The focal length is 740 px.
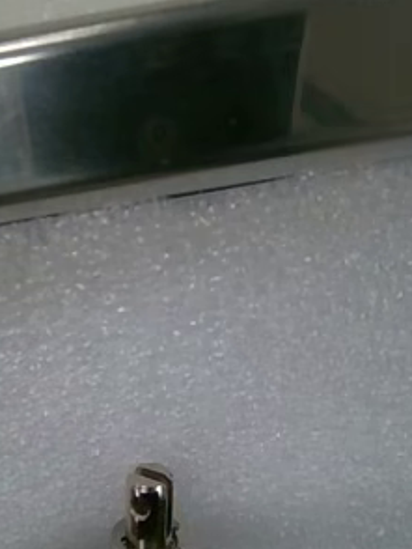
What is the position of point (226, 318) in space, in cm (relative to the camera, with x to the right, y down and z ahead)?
(0.2, 0.6, 9.1)

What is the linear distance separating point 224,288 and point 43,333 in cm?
2.3

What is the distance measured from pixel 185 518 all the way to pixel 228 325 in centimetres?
2.9

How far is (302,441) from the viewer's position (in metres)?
0.097

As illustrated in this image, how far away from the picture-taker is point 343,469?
0.099m

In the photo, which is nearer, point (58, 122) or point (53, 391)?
point (58, 122)

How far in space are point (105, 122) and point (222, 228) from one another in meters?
0.032

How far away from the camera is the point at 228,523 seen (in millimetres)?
100

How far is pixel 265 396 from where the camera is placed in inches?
3.73

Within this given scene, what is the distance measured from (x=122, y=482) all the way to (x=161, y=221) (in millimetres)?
36

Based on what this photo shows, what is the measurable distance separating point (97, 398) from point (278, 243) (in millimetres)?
30

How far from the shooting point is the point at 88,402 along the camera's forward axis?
0.093 meters

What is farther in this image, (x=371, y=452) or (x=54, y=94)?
(x=371, y=452)

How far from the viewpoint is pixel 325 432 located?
0.097m

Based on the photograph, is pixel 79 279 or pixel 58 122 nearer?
pixel 58 122

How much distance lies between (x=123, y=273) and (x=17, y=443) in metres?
0.027

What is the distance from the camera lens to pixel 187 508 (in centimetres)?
9.9

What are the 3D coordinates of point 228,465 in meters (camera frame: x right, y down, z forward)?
(0.003, 0.026, 0.097)

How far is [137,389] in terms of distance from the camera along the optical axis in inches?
3.65

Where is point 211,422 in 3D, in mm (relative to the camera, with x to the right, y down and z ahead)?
(1, 19, 95)

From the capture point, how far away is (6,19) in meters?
0.082
